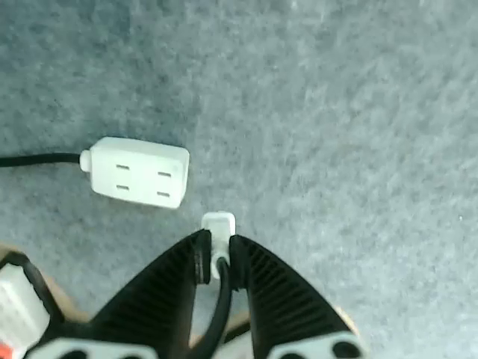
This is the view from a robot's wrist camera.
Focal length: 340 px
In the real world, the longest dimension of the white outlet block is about 5.8 cm.
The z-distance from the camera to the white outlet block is 17.9 cm.
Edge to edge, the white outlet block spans 3.4 cm.
